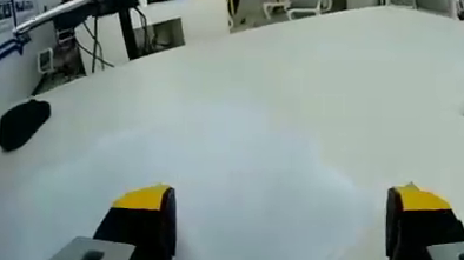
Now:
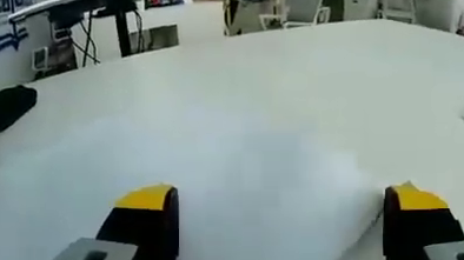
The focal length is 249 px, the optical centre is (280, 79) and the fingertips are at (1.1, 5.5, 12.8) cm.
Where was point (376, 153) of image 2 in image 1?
[378, 156]
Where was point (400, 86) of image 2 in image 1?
[403, 83]
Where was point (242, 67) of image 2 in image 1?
[247, 68]
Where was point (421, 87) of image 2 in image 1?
[423, 83]
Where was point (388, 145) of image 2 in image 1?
[389, 147]
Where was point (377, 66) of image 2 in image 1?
[380, 61]
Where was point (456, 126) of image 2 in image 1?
[456, 123]
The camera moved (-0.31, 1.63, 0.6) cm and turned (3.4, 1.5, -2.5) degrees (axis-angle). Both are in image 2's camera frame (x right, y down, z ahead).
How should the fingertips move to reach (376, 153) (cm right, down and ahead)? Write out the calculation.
Same point in image 1: (378, 156)
Lens distortion: large, but it has little effect on this depth
Corrected for the turn = (378, 156) rotated by (-3.4, -1.5, 2.5) degrees = (369, 176)
Disparity in y = 176 - 153 = 23 px
Pixels from centre = 176 - 79 = 97 px
Depth = (focal length * move down - pixels from centre * move ahead) / disparity = (249 * 1.63 - 97 * 0.6) / 23 = (405.87 - 58.2) / 23 = 347.67 / 23 = 15.1 cm
Right of the camera: about 6.3 cm
Down from the camera: about 4.9 cm
Offset = (right, down, depth) - fingertips = (6.3, 4.9, 15.1) - (1.1, 5.5, 12.8) = (5.2, -0.6, 2.3) cm
Would the fingertips close on that exact spot? no
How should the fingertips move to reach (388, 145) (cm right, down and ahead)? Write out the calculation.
Same point in image 1: (389, 147)
Lens distortion: large, but it has little effect on this depth
Corrected for the turn = (389, 147) rotated by (-3.4, -1.5, 2.5) degrees = (380, 167)
Disparity in y = 167 - 145 = 22 px
Pixels from centre = 167 - 79 = 88 px
Depth = (focal length * move down - pixels from centre * move ahead) / disparity = (249 * 1.63 - 88 * 0.6) / 22 = (405.87 - 52.8) / 22 = 353.07 / 22 = 16.0 cm
Right of the camera: about 7.6 cm
Down from the camera: about 4.7 cm
Offset = (right, down, depth) - fingertips = (7.6, 4.7, 16.0) - (1.1, 5.5, 12.8) = (6.5, -0.8, 3.2) cm
Would the fingertips close on that exact spot? no
